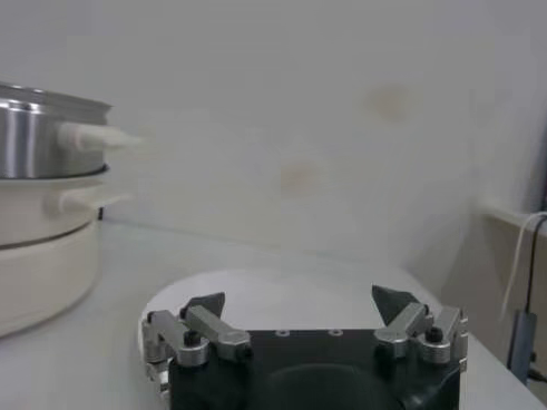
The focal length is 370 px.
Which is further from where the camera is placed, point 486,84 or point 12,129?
point 486,84

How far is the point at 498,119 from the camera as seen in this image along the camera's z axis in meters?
0.725

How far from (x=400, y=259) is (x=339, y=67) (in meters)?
0.407

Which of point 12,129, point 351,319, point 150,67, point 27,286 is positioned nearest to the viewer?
point 12,129

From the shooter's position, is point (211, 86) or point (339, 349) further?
point (211, 86)

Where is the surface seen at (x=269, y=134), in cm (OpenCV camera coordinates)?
(-0.8, -13.6, 71.2)

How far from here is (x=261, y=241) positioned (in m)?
0.745

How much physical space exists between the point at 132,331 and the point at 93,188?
0.152 m

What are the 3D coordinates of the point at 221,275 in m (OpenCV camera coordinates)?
(-0.069, 0.094, 0.489)

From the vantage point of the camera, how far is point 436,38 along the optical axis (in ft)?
2.272

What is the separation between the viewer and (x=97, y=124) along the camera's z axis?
0.380 metres

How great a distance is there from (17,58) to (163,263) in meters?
0.475

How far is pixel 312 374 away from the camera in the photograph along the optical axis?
0.434 feet

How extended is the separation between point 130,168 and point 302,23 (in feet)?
1.384

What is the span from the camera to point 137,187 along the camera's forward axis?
0.719 m

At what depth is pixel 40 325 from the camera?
36.6cm

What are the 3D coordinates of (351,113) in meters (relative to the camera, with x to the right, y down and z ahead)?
(0.151, -0.178, 0.710)

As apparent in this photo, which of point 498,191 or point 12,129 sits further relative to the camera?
point 498,191

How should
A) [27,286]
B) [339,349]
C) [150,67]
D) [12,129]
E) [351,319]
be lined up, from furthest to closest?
[150,67]
[351,319]
[27,286]
[12,129]
[339,349]

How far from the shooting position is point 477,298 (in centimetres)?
78.4

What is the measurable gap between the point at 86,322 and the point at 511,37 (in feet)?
2.810

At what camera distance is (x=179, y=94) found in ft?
2.277

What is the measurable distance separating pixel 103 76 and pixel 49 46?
0.105m
